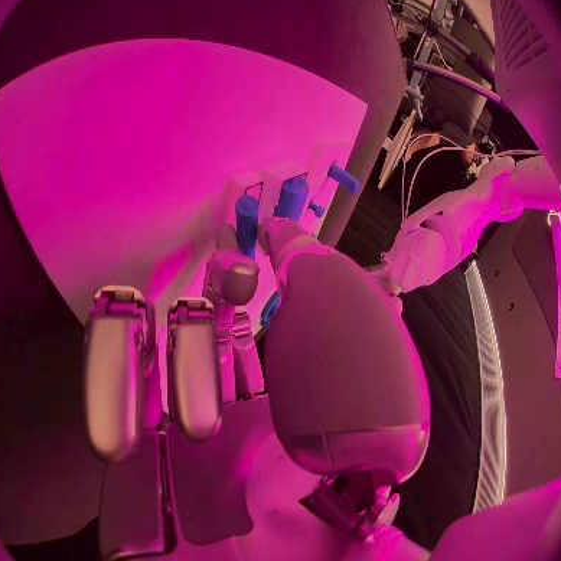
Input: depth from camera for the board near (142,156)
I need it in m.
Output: 0.065
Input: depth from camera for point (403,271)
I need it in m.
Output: 0.317
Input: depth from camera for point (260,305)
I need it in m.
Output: 0.328
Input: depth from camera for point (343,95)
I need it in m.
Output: 0.181
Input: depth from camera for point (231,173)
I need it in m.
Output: 0.118
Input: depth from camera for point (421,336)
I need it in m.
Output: 1.179
